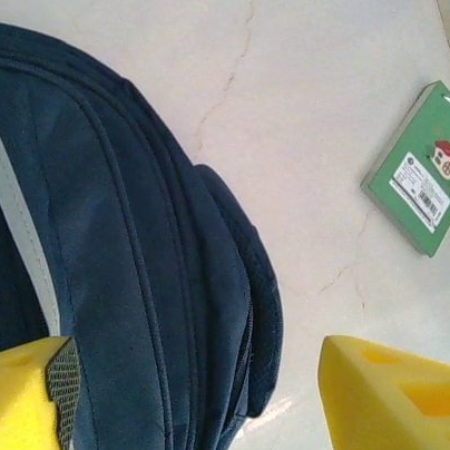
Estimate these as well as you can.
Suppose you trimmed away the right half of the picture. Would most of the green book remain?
no
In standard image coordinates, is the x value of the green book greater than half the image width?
yes
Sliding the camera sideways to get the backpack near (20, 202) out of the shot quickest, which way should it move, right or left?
right
